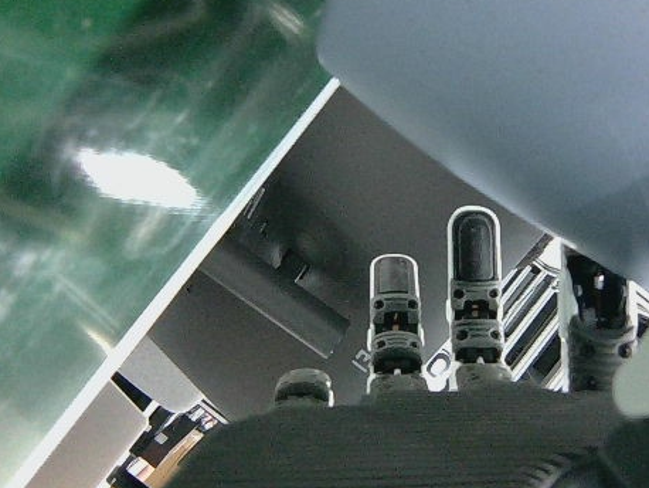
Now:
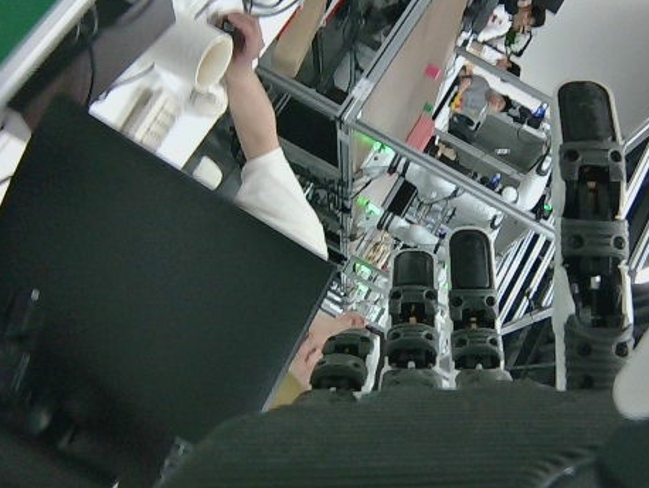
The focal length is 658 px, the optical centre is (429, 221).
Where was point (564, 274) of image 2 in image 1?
moved
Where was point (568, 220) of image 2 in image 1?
moved
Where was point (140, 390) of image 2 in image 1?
[377, 240]
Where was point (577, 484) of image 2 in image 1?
on the gripper
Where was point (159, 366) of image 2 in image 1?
[400, 221]
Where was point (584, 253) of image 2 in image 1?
moved
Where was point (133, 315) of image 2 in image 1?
[380, 166]
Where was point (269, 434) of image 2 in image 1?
on the gripper
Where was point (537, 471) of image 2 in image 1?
on the gripper
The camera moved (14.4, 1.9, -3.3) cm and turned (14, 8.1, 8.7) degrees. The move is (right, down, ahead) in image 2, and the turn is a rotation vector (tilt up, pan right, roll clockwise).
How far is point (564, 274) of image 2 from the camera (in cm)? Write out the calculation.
In image 1: it moved, so can't triangulate
Estimated depth ≈ 17.3 cm
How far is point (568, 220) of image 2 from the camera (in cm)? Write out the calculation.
In image 1: it moved, so can't triangulate
Estimated depth ≈ 17.4 cm
